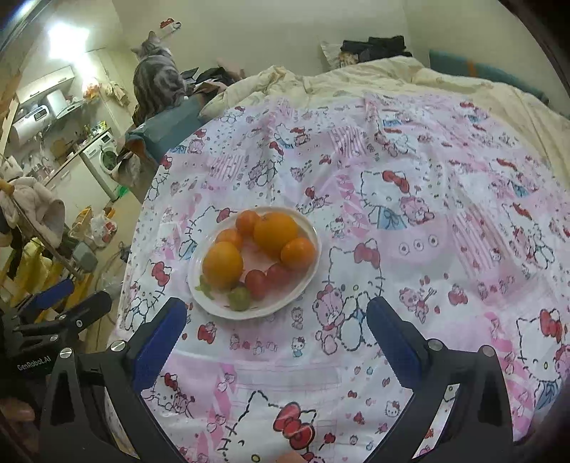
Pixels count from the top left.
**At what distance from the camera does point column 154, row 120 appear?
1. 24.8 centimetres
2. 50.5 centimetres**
2

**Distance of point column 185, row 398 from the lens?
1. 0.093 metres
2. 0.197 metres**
2

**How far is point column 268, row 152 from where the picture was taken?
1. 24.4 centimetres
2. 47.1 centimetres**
2

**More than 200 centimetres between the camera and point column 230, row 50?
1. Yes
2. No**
2

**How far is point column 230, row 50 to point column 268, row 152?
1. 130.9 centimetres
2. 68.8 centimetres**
1

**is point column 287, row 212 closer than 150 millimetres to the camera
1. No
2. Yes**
1

